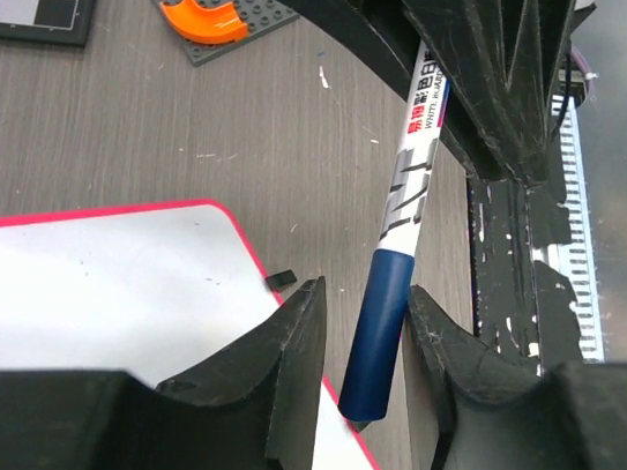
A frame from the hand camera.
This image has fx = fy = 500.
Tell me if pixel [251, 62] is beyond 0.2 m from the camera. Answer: Yep
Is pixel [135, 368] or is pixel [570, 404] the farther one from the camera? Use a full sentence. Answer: For pixel [135, 368] versus pixel [570, 404], the deeper object is pixel [135, 368].
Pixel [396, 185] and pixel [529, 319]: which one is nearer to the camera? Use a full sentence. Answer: Between pixel [396, 185] and pixel [529, 319], the one closer to the camera is pixel [396, 185].
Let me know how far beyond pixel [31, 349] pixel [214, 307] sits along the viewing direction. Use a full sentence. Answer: Relative to pixel [31, 349], pixel [214, 307] is further back by 0.109 m.
